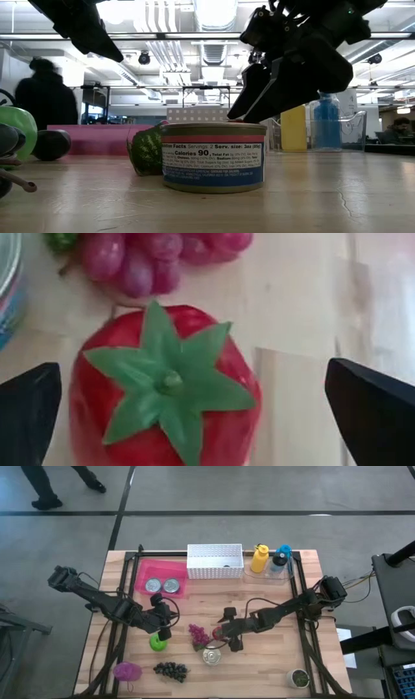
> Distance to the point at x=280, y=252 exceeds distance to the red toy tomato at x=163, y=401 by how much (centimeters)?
10.7 centimeters
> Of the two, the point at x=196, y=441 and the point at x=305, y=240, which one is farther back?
the point at x=305, y=240
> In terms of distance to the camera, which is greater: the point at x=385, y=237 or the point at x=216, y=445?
the point at x=385, y=237
